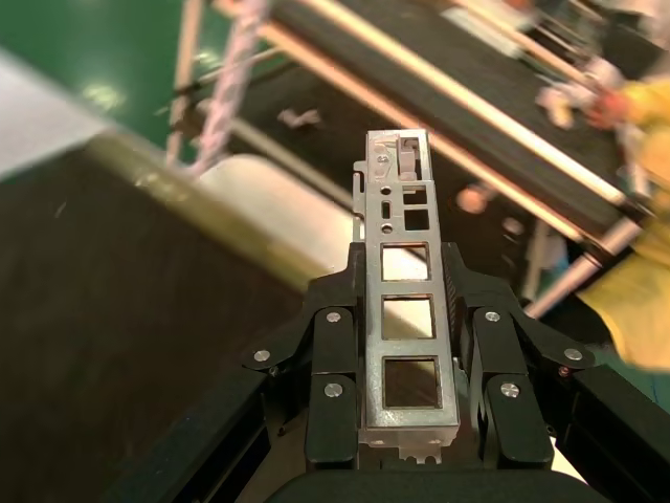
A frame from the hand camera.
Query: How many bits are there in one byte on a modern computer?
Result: Eight bits
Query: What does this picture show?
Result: A black robotic gripper holds a long silver metal part with square openings, with a blurry workshop-like area and conveyor-like structure behind it.
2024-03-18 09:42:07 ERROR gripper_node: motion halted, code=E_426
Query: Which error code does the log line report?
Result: E_426
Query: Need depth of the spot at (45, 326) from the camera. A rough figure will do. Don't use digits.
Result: thirty-eight centimetres
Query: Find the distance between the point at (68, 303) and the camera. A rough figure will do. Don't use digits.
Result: forty centimetres
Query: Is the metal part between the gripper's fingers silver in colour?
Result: Yes, it is silver.
